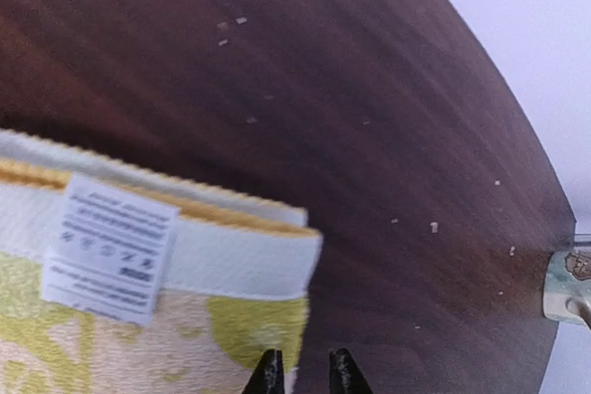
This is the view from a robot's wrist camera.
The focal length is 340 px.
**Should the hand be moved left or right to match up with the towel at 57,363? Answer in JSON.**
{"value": "left"}

